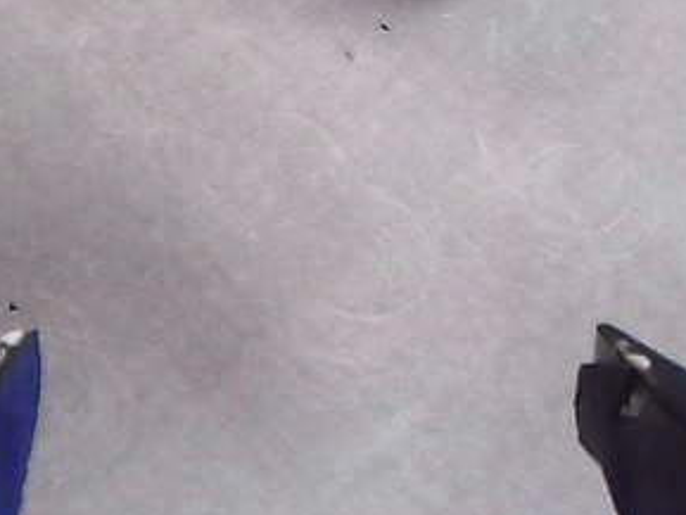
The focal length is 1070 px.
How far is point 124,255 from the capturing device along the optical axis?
45.8 centimetres

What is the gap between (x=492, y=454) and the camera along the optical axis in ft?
1.479

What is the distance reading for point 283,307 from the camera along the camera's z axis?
0.460 meters

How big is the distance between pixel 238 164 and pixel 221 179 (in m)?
0.010

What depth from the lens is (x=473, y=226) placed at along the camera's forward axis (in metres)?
0.486

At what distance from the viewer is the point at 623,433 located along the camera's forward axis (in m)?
0.110

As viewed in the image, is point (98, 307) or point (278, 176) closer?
point (98, 307)

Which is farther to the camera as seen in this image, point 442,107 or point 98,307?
point 442,107

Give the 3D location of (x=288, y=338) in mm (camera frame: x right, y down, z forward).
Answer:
(-23, 34, 456)

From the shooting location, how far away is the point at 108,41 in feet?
1.627

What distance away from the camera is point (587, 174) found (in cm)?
50.6

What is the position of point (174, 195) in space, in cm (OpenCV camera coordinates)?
(-7.4, -2.7, 47.2)

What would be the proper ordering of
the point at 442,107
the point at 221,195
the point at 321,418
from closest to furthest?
1. the point at 321,418
2. the point at 221,195
3. the point at 442,107

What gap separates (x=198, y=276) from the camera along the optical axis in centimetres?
46.0

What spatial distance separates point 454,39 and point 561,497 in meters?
0.218

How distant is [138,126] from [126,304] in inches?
3.32

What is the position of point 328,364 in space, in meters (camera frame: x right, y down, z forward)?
(-0.006, 0.044, 0.454)

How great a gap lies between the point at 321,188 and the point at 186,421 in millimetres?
118

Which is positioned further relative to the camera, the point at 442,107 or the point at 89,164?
the point at 442,107

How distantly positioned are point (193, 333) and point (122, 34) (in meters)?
0.150

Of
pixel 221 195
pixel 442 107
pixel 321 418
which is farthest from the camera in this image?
pixel 442 107

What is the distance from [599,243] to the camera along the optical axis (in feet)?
1.618

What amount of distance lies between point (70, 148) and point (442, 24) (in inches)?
7.50
